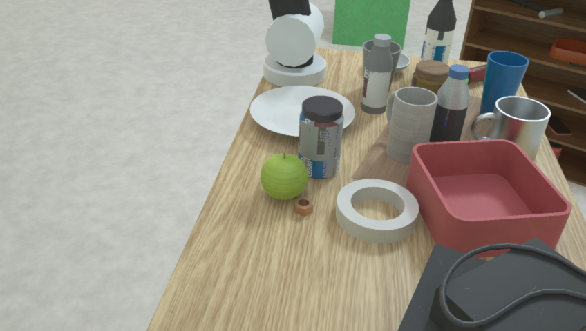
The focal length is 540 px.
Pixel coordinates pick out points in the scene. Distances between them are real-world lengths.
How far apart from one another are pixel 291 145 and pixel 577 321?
0.558 metres

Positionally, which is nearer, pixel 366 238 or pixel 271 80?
pixel 366 238

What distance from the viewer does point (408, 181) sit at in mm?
820

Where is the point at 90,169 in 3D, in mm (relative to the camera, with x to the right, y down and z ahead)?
(-864, 19, 2282)

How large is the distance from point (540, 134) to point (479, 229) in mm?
290

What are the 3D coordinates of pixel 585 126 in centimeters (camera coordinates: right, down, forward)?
(129.6, -17.3, 237.2)

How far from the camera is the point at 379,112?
3.330ft

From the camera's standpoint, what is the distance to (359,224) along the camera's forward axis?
0.716m

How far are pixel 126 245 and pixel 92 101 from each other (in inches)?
45.34

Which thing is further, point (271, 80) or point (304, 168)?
point (271, 80)

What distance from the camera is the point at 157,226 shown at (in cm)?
199.9

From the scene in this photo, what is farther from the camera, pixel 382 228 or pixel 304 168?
pixel 304 168

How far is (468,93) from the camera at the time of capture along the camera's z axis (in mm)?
850

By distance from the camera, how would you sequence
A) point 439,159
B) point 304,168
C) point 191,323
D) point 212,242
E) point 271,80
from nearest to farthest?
1. point 191,323
2. point 212,242
3. point 304,168
4. point 439,159
5. point 271,80

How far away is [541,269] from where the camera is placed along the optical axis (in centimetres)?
48.3

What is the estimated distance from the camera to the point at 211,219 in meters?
0.752

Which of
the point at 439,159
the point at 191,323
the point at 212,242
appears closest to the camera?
the point at 191,323

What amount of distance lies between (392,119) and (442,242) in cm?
24.1

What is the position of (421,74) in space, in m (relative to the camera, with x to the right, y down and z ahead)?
(0.228, -0.163, 0.953)

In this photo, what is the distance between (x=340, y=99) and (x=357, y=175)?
0.218 m

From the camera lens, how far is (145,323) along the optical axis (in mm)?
1636

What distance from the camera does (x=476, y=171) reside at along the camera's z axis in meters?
0.853

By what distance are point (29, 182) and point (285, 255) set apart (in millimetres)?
1845
